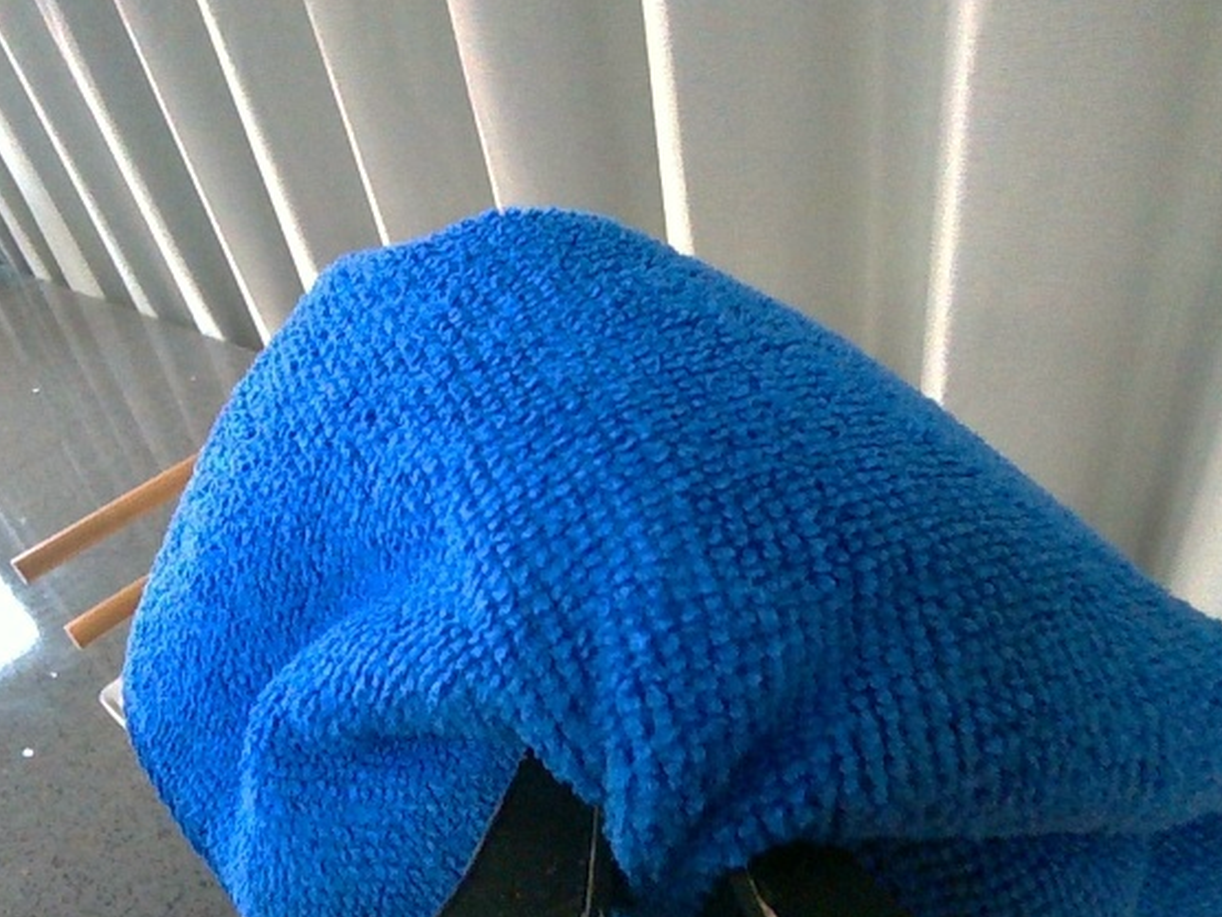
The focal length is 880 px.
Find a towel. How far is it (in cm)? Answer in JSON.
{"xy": [548, 493], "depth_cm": 7.6}
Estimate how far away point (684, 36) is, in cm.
44.5
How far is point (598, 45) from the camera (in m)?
0.524
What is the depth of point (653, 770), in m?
0.066
